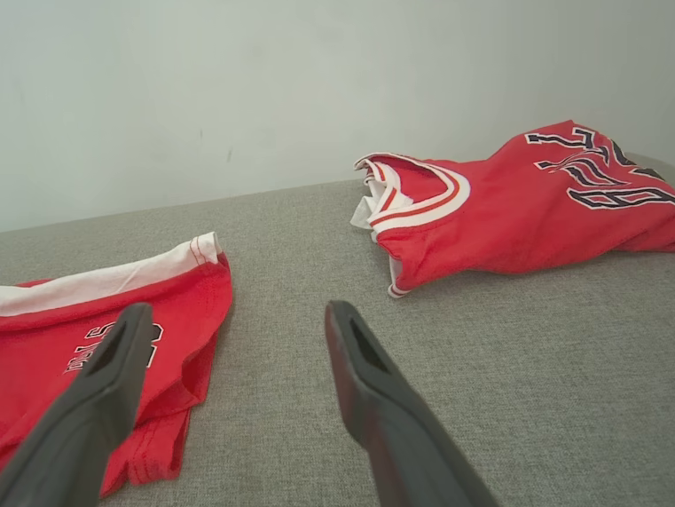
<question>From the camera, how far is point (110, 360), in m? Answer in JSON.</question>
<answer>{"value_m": 0.082}</answer>
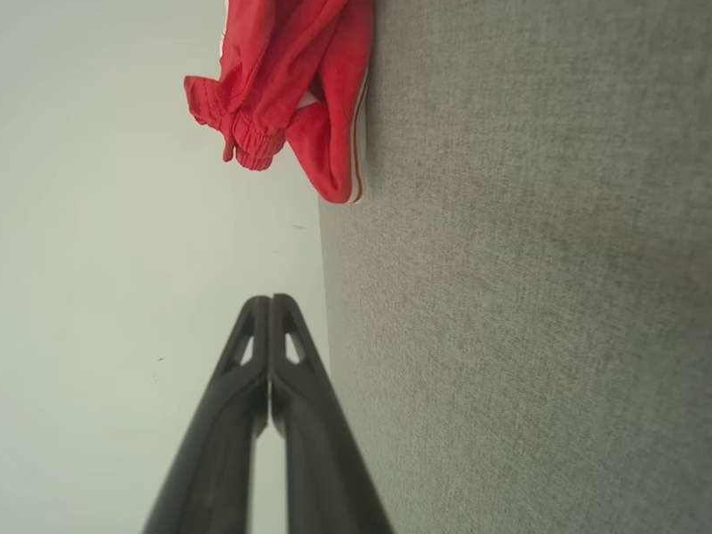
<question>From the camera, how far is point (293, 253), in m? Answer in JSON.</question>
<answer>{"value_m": 0.611}</answer>
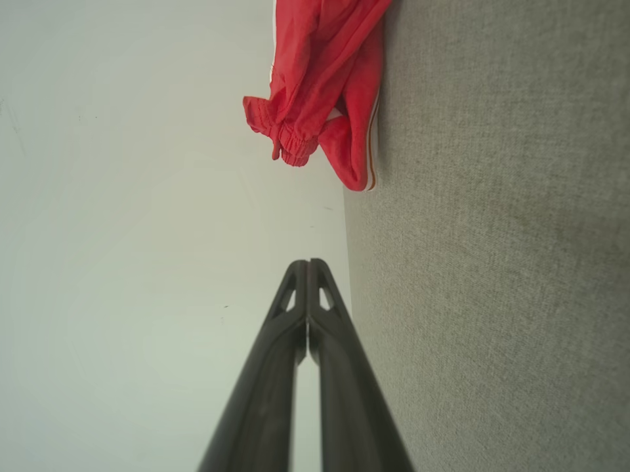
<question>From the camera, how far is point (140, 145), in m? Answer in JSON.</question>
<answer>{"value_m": 0.497}</answer>
